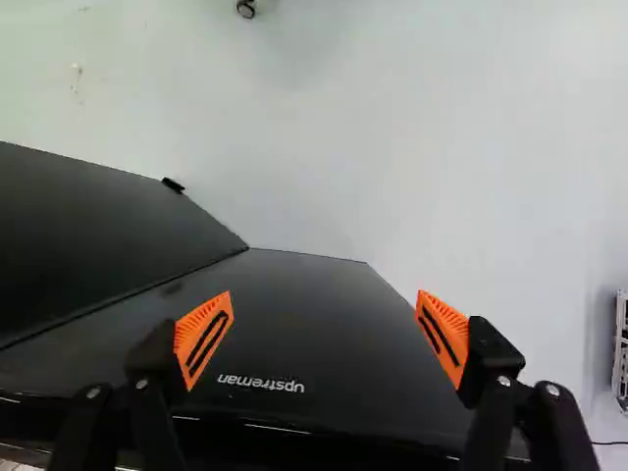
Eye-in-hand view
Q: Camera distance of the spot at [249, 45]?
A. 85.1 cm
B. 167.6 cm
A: A
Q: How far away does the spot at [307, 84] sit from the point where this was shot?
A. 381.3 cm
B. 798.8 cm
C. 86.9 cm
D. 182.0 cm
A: C
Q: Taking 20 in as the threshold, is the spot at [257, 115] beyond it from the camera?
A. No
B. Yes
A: B
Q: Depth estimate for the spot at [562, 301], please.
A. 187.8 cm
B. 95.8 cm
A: B
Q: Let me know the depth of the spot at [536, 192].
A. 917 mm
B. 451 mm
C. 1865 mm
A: A
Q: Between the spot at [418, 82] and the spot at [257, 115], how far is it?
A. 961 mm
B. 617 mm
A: B
